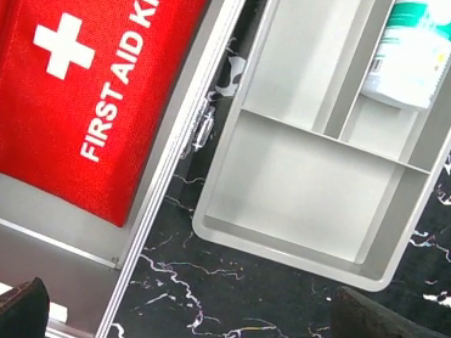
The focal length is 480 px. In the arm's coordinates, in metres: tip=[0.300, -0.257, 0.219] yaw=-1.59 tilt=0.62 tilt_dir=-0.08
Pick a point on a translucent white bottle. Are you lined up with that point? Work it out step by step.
Translucent white bottle: pixel (432, 12)
Going straight down, the gripper lands at: (179, 192)
Offset right in the image ≈ 0.145 m
Offset up in the image ≈ 0.113 m
Image right, in the arm's axes = (cos(yaw), sin(yaw)) = (cos(-1.59), sin(-1.59)) = (-0.019, -1.000)
Image up, in the arm's axes = (-sin(yaw), cos(yaw)) = (1.000, -0.019)
Move = offset right × image right + offset up × image up = 0.145 × (-0.019, -1.000) + 0.113 × (1.000, -0.019) = (0.110, -0.147) m
Target = tip + move = (0.300, -0.257) + (0.110, -0.147) = (0.410, -0.404) m
Length of the move = √(0.110² + (-0.147)²) = 0.184 m
Lined up (within 0.02 m)? 0.184 ≥ 0.02, so no
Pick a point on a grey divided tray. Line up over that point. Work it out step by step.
Grey divided tray: pixel (323, 174)
Going straight down, the gripper lands at: (179, 192)
Offset right in the image ≈ 0.103 m
Offset up in the image ≈ 0.013 m
Image right, in the arm's axes = (cos(yaw), sin(yaw)) = (cos(-1.59), sin(-1.59)) = (-0.019, -1.000)
Image up, in the arm's axes = (-sin(yaw), cos(yaw)) = (1.000, -0.019)
Move = offset right × image right + offset up × image up = 0.103 × (-0.019, -1.000) + 0.013 × (1.000, -0.019) = (0.011, -0.103) m
Target = tip + move = (0.300, -0.257) + (0.011, -0.103) = (0.311, -0.360) m
Length of the move = √(0.011² + (-0.103)²) = 0.104 m
Lined up to begin with (within 0.02 m)? 0.104 ≥ 0.02, so no
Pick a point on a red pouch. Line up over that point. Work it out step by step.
Red pouch: pixel (80, 31)
Going straight down, the gripper lands at: (179, 192)
Offset right in the image ≈ -0.058 m
Offset up in the image ≈ 0.102 m
Image right, in the arm's axes = (cos(yaw), sin(yaw)) = (cos(-1.59), sin(-1.59)) = (-0.019, -1.000)
Image up, in the arm's axes = (-sin(yaw), cos(yaw)) = (1.000, -0.019)
Move = offset right × image right + offset up × image up = -0.058 × (-0.019, -1.000) + 0.102 × (1.000, -0.019) = (0.103, 0.056) m
Target = tip + move = (0.300, -0.257) + (0.103, 0.056) = (0.403, -0.201) m
Length of the move = √(0.103² + 0.056²) = 0.117 m
Lined up to begin with (within 0.02 m)? 0.117 ≥ 0.02, so no
